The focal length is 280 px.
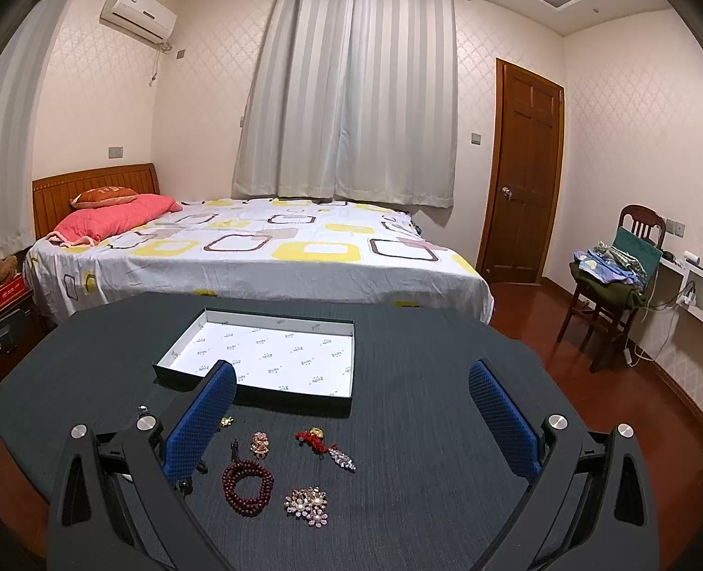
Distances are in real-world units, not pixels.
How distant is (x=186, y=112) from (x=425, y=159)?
6.541 ft

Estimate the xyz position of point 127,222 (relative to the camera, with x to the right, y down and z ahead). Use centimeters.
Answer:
(-118.3, -33.0, 111.4)

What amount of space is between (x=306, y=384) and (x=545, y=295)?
101.93 inches

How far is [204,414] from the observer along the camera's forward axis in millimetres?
82

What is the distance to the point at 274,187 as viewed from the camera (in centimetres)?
196.7

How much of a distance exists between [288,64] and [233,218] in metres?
1.326

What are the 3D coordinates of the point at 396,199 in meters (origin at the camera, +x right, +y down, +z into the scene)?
(0.328, -0.628, 1.972)

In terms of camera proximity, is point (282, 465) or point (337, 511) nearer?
point (337, 511)

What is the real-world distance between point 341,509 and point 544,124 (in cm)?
287.8

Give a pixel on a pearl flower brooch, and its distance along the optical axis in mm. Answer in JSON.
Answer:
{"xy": [307, 505], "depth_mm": 229}

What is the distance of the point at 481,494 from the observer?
241 millimetres

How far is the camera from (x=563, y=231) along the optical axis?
206.1cm

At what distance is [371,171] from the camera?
1.908 meters

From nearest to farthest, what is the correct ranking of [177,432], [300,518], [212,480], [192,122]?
[177,432] → [300,518] → [212,480] → [192,122]

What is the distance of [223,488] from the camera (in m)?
0.232

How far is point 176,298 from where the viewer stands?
68.3 centimetres

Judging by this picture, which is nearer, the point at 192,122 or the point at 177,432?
the point at 177,432

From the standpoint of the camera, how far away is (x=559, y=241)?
213.2 centimetres
